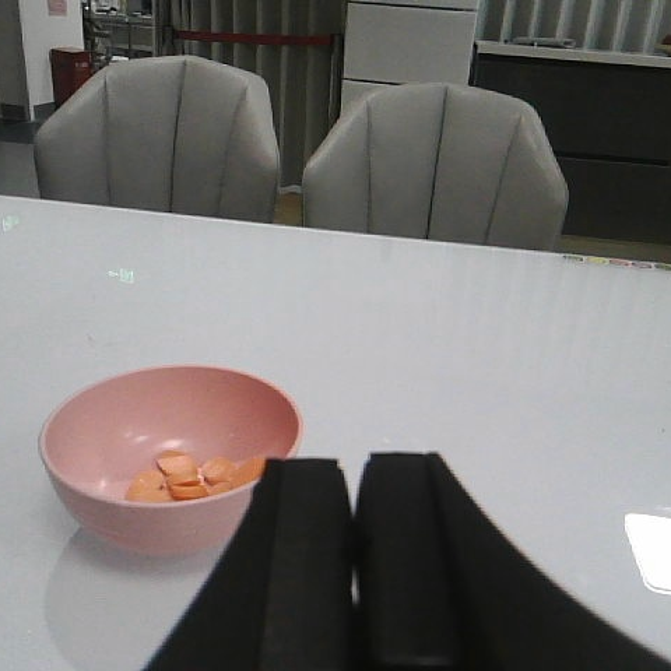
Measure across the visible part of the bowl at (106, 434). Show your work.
Actual size ≈ 13.0 cm
Edges: (58, 496), (300, 415)
Size in pixels = √((300 − 58)² + (496 − 415)²) = 255 px
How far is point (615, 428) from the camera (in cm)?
51.3
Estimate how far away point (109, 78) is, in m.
1.368
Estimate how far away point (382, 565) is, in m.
0.088
